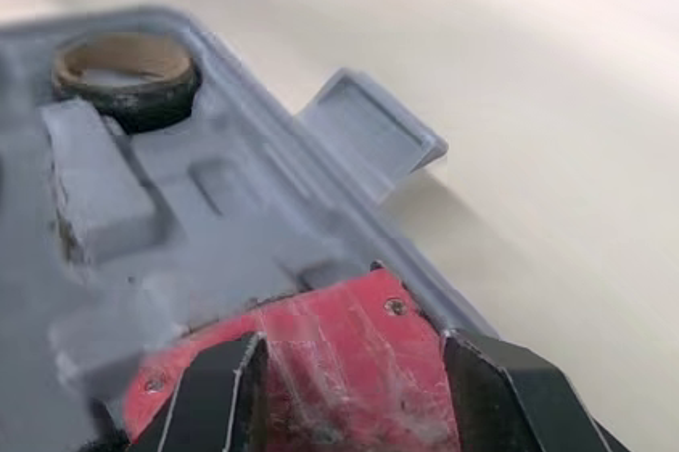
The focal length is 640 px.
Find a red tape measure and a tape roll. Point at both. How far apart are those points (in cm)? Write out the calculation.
Red tape measure: pixel (348, 446), depth ≈ 9.7 cm
Tape roll: pixel (124, 73), depth ≈ 17.6 cm
Offset across the image ≈ 10.4 cm
Depth offset = 17.6 − 9.7 = 7.9 cm
Distance = √(offset across the image² + depth offset²) = √(10.4² + 7.9²) = 13.1 cm
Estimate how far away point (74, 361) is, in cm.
11.4
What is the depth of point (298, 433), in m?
0.098
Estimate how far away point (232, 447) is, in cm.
6.7
